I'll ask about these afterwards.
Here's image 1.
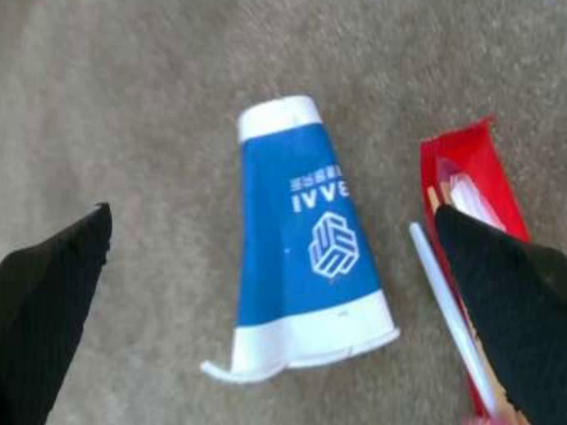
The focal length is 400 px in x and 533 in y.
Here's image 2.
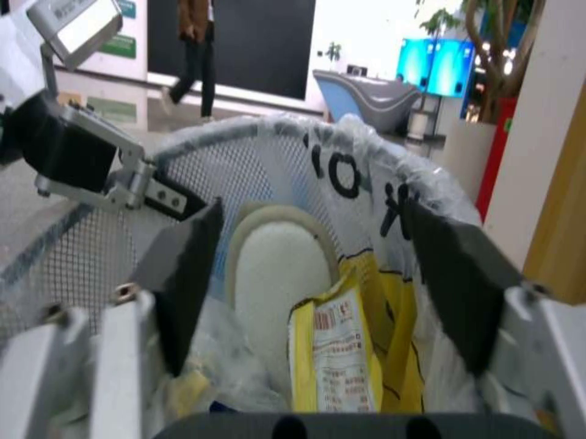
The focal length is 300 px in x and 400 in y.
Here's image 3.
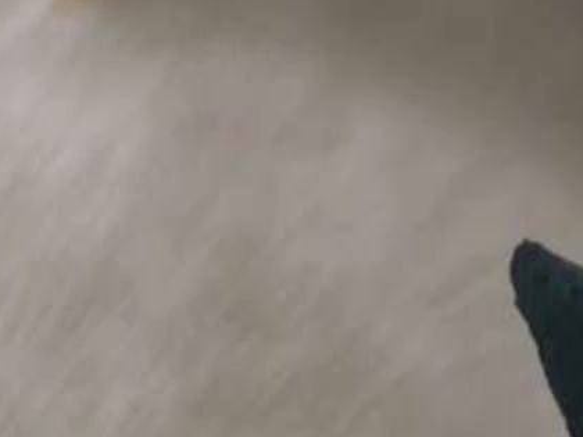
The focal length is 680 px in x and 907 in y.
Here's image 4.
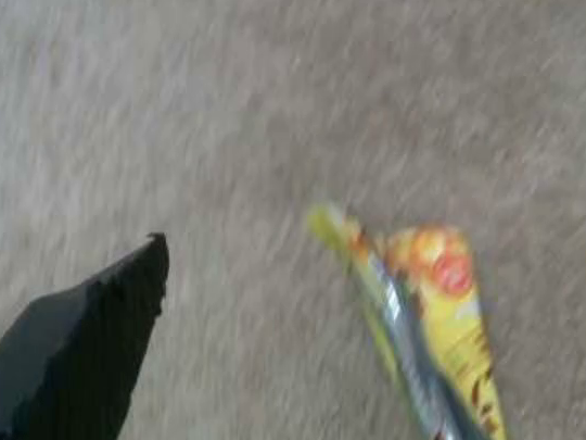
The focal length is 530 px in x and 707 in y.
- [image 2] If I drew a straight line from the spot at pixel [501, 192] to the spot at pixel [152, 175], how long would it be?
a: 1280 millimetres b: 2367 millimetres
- a
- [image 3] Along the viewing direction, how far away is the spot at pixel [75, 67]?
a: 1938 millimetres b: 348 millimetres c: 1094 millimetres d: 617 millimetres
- d
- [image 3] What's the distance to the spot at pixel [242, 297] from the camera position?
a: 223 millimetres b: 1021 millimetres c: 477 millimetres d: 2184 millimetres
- c
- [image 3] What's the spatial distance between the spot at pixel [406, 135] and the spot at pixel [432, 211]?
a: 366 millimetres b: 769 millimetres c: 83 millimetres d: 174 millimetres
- c
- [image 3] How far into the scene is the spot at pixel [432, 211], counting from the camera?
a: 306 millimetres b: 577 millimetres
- b
